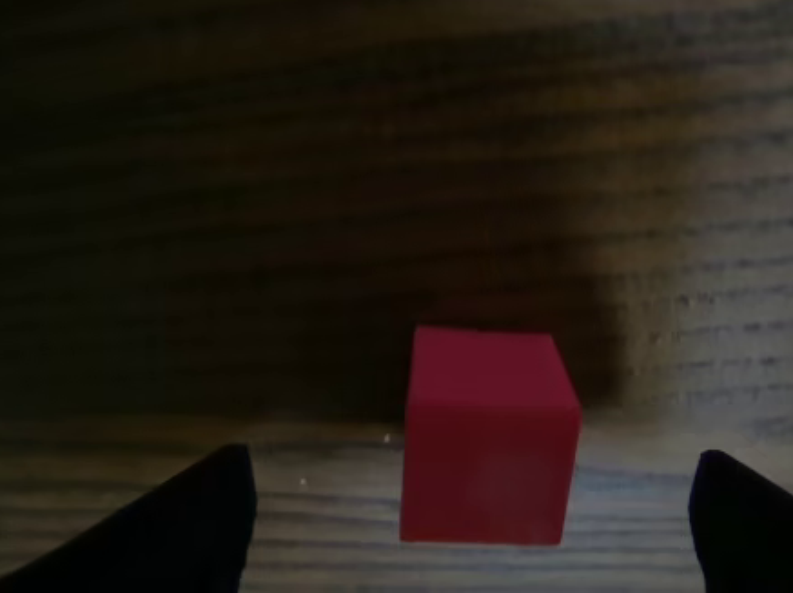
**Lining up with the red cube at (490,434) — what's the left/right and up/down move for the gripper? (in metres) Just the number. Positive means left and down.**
-0.004, -0.016

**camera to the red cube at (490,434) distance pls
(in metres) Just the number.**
0.084

